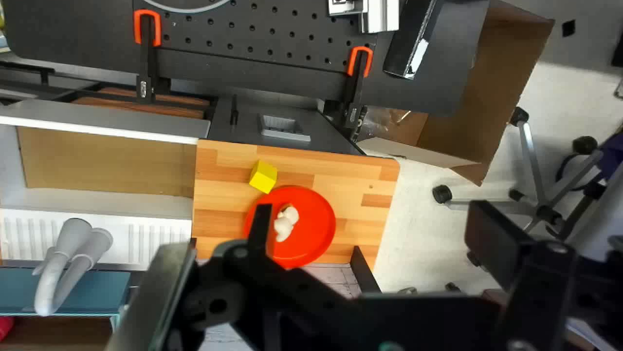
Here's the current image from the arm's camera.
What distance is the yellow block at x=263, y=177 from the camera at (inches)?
~25.0 inches
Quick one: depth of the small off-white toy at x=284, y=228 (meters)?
~0.679 meters
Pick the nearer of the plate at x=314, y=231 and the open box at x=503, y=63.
The plate
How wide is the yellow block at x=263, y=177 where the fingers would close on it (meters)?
~0.048 meters
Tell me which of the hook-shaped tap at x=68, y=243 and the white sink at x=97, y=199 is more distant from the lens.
The white sink
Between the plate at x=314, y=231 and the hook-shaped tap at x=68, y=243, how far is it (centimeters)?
~43.7 centimeters
